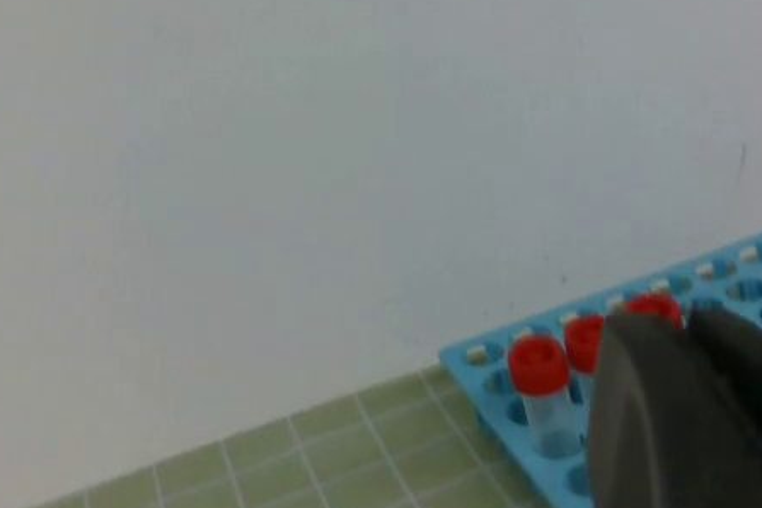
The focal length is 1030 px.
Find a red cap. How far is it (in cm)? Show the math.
Location: (536, 358)
Endpoints: (530, 336), (545, 394)
Size in pixels = sqrt((545 - 530)^2 + (394 - 336)^2) = 60 px
Real size ≈ 3.2 cm
Distance = focal length * real size / size in pixels = 1030 * 3.2 / 60 = 54.9 cm
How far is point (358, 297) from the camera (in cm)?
73.9
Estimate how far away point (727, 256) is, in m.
0.719
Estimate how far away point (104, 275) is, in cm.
69.5
